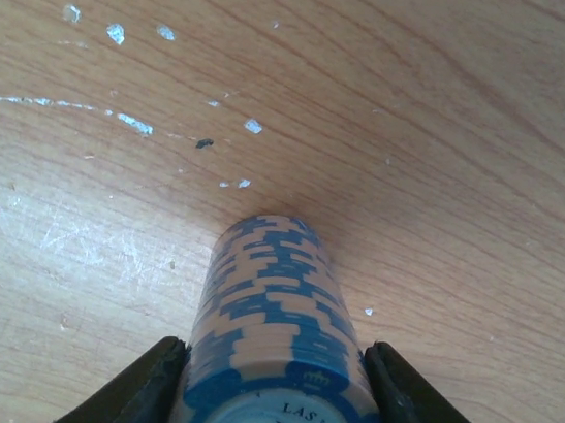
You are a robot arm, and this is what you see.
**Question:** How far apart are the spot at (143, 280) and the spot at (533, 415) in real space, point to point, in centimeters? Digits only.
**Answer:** 16.3

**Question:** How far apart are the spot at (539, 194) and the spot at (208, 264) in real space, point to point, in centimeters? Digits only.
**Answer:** 11.1

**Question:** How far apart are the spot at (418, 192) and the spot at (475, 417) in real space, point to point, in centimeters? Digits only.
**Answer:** 10.1

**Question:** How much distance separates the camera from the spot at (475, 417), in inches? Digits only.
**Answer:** 6.4

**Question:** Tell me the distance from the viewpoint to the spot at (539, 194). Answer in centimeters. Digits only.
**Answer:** 13.3

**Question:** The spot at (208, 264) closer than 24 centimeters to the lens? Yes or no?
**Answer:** Yes.

